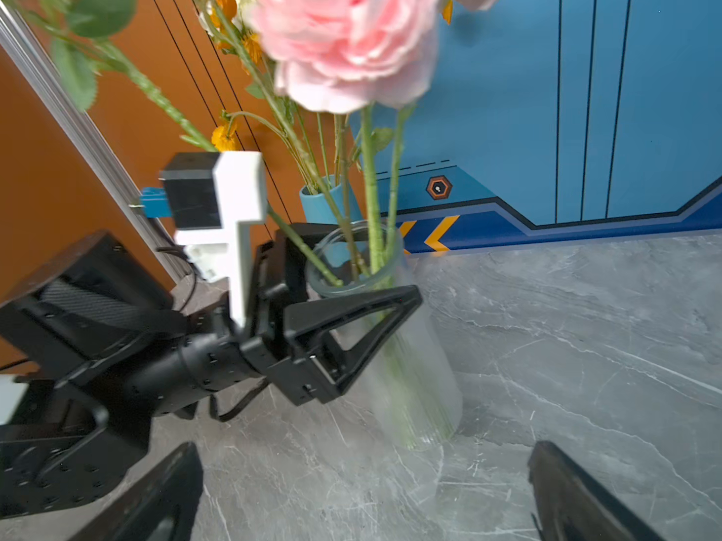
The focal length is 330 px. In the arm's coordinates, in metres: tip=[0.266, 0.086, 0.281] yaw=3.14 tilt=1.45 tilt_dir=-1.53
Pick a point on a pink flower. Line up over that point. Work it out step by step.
Pink flower: at (335, 58)
Spot straight below the gripper: below the picture
Gap right in the picture ≈ 0.018 m
Gap up in the picture ≈ 0.079 m
Picture right, in the arm's axes = (cos(yaw), sin(yaw)) = (cos(3.14), sin(3.14)) = (-1.000, 0.002)
Picture up, in the arm's axes = (-sin(yaw), cos(yaw)) = (-0.002, -1.000)
Move = gap right · picture right + gap up · picture up = 0.018 · (-1.000, 0.002) + 0.079 · (-0.002, -1.000) = (-0.018, -0.079) m
Goal = tip + move = (0.266, 0.086) + (-0.018, -0.079) = (0.248, 0.007) m
Length of the move = √((-0.018)² + (-0.079)²) = 0.081 m
Lined up to begin with (within 0.02 m)? 0.081 ≥ 0.02, so no
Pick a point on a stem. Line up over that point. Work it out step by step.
Stem: at (335, 281)
Spot straight below the gripper: below the picture
Gap right in the picture ≈ -0.027 m
Gap up in the picture ≈ 0.130 m
Picture right, in the arm's axes = (cos(yaw), sin(yaw)) = (cos(3.14), sin(3.14)) = (-1.000, 0.002)
Picture up, in the arm's axes = (-sin(yaw), cos(yaw)) = (-0.002, -1.000)
Move = gap right · picture right + gap up · picture up = -0.027 · (-1.000, 0.002) + 0.130 · (-0.002, -1.000) = (0.027, -0.130) m
Goal = tip + move = (0.266, 0.086) + (0.027, -0.130) = (0.293, -0.044) m
Length of the move = √(0.027² + (-0.130)²) = 0.133 m
Lined up to begin with (within 0.02 m)? 0.133 ≥ 0.02, so no
